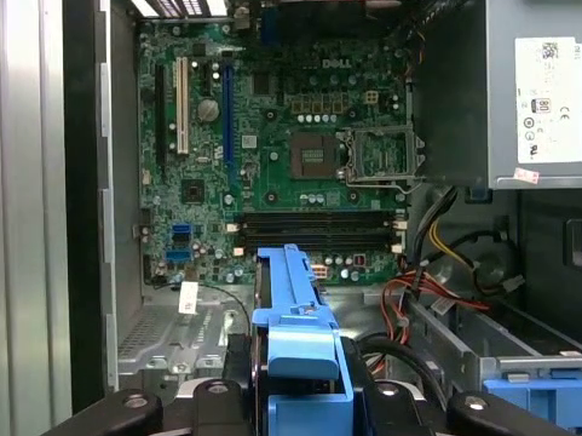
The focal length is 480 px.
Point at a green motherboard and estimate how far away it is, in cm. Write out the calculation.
Pixel: (274, 144)
Opposite edges: (142, 153), (416, 153)
Span in the image = 416 - 142 = 274 px
True span ≈ 24.4 cm
Depth = focal length * true span / span in the image = 480 * 24.4 / 274 = 42.7 cm
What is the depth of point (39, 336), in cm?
46.0
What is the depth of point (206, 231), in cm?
43.9
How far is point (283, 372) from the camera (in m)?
0.114
